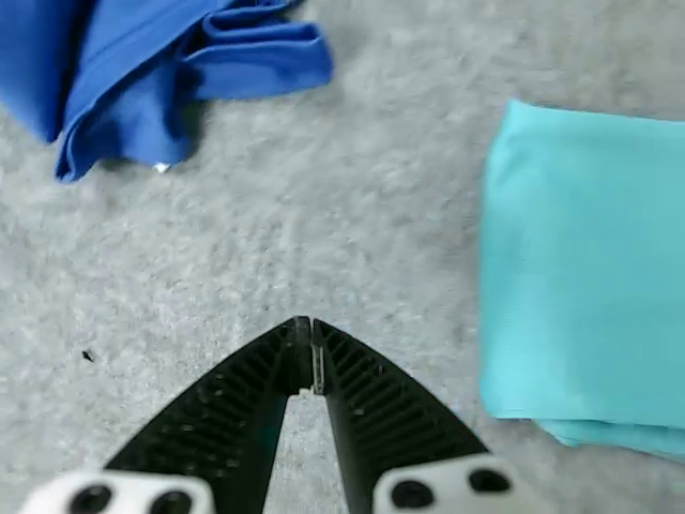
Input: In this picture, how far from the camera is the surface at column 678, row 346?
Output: Approximately 21.2 cm.
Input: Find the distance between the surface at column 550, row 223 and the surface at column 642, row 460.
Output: Approximately 11.3 cm.
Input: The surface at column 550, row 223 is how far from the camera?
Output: Its depth is about 21.4 cm.
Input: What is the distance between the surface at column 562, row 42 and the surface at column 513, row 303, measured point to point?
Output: About 11.5 cm, straight-line.
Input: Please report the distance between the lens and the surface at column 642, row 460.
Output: Roughly 21.5 cm from the viewpoint.
